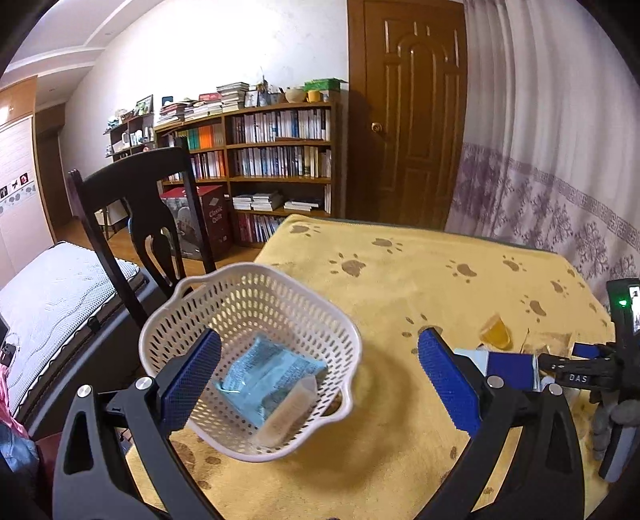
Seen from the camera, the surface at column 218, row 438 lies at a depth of 13 cm.
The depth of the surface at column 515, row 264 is 42 cm.
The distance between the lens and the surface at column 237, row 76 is 148 cm.
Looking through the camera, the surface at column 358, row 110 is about 145 cm away.
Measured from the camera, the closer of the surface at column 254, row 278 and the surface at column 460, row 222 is the surface at column 254, row 278.
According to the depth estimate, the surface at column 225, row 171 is 175 cm from the camera.
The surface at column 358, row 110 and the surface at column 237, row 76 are 102 cm apart.
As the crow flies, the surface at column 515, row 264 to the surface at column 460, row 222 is 112 cm.
